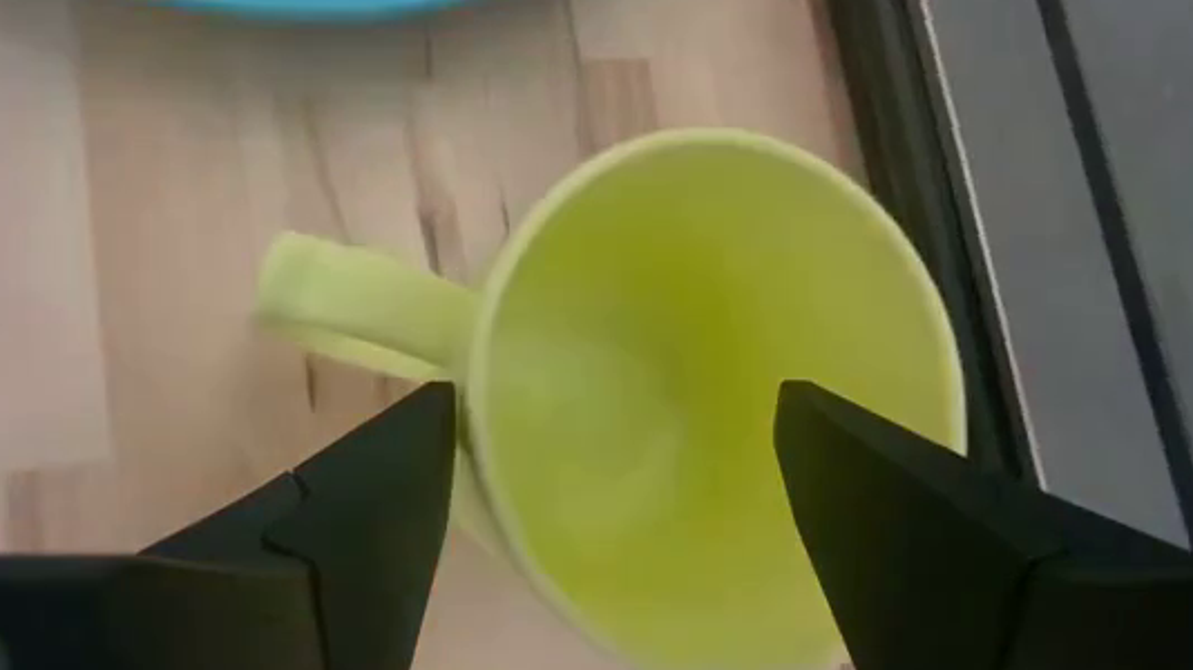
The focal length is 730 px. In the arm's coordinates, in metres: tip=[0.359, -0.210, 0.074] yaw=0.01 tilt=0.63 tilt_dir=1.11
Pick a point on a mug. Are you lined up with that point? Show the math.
Mug: at (707, 275)
Where the gripper would land, going straight down: (515, 412)
Offset right in the image: about 0.034 m
Offset up in the image: about 0.028 m
Image right, in the arm's axes = (cos(yaw), sin(yaw)) = (cos(0.01), sin(0.01)) = (1.000, 0.010)
Image up, in the arm's axes = (-sin(yaw), cos(yaw)) = (-0.010, 1.000)
Move = offset right * image right + offset up * image up = 0.034 * (1.000, 0.010) + 0.028 * (-0.010, 1.000) = (0.034, 0.028) m
New position = tip + move = (0.359, -0.210) + (0.034, 0.028) = (0.393, -0.182) m
Length of the move = sqrt(0.034^2 + 0.028^2) = 0.044 m
Lined up (within 0.02 m)? 0.044 >= 0.02, so no
